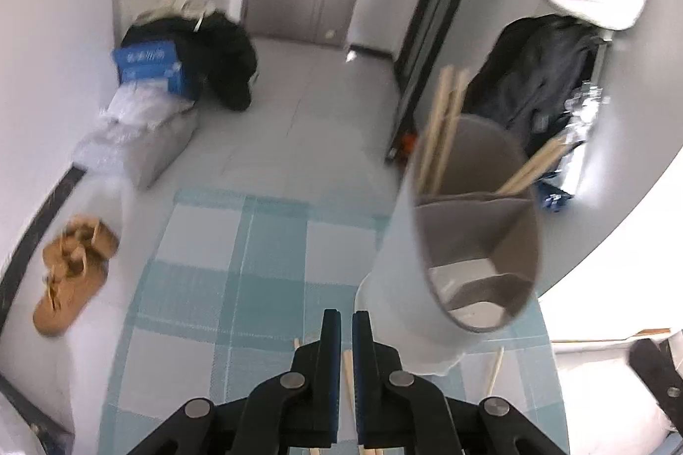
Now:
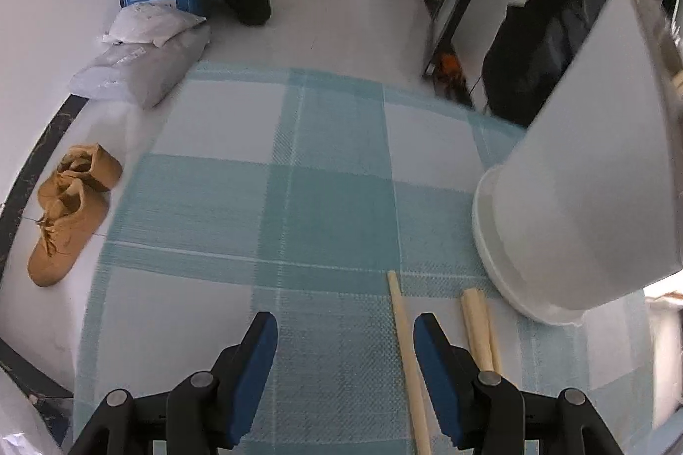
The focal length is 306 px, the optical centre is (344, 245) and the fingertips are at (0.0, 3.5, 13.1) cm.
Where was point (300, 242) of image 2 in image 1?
[244, 320]
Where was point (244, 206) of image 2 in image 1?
[211, 296]
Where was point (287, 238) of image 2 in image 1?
[237, 317]
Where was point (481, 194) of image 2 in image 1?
[360, 292]
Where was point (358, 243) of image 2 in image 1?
[278, 321]
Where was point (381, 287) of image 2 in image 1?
[290, 348]
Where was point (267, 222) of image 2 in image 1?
[225, 307]
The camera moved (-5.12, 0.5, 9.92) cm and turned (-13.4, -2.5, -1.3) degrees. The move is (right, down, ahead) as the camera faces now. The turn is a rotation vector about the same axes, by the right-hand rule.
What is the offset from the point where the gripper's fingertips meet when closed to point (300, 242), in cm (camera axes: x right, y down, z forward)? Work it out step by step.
Match in image 1: (244, 320)
Lens distortion: too large to triangulate
Depth: about 14.8 cm
Right of the camera = (x - centre x) * depth / focal length = (300 - 344) * 14.8 / 306 = -2.1 cm
Down from the camera = (y - centre y) * depth / focal length = (242 - 245) * 14.8 / 306 = -0.1 cm
Offset = (right, down, depth) - fingertips = (-2.1, -0.1, 14.8) - (0.0, 3.5, 13.1) = (-2.1, -3.6, 1.7) cm
Between the fingers? no
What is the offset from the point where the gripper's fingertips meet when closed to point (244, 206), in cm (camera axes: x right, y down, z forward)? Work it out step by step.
Match in image 1: (211, 296)
Lens distortion: too large to triangulate
Depth: about 14.9 cm
Right of the camera: about -5.1 cm
Down from the camera: about -2.0 cm
Offset = (right, down, depth) - fingertips = (-5.1, -2.0, 14.9) - (0.0, 3.5, 13.1) = (-5.1, -5.5, 1.8) cm
Between the fingers? no
